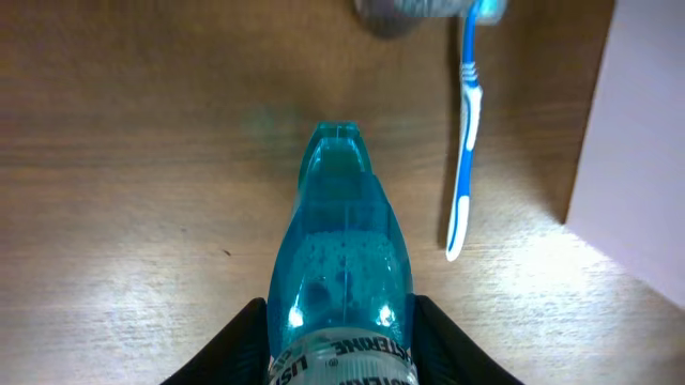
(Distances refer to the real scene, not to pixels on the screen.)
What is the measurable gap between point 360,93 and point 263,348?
6.46 inches

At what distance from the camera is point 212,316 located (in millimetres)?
264

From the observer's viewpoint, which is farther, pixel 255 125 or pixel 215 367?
pixel 255 125

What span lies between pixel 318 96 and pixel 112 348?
254 millimetres

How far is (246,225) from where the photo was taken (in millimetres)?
239

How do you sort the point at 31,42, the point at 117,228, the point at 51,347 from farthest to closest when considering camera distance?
the point at 51,347, the point at 117,228, the point at 31,42

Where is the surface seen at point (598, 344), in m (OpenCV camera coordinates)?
(0.212, 0.126, 0.285)

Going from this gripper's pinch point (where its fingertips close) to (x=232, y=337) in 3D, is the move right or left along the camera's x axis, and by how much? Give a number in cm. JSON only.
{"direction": "left", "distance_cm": 2.1}

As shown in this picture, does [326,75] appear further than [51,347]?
No

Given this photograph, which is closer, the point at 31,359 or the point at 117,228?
the point at 117,228

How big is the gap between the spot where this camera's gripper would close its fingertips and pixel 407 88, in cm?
15.7

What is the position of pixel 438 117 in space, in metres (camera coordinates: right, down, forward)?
(0.059, -0.048, 0.218)

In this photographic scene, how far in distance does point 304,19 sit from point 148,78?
0.326ft

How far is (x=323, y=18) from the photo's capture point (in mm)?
197

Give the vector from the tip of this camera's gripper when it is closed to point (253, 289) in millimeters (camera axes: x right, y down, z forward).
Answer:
(-66, 38, 162)

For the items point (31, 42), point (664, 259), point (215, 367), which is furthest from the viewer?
point (31, 42)

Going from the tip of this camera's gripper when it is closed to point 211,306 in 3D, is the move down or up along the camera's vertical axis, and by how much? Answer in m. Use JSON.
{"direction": "down", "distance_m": 0.052}

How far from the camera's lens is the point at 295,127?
0.218 meters

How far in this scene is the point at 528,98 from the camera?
21.5 cm

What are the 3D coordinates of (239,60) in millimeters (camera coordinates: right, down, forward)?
(-61, -78, 203)

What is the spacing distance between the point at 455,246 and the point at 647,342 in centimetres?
20.0

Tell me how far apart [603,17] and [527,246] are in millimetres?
151

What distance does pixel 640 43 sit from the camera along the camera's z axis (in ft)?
0.600

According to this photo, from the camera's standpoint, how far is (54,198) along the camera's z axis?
9.02 inches

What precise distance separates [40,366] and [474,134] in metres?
0.374

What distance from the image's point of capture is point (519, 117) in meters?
0.219

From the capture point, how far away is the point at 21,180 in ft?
0.735
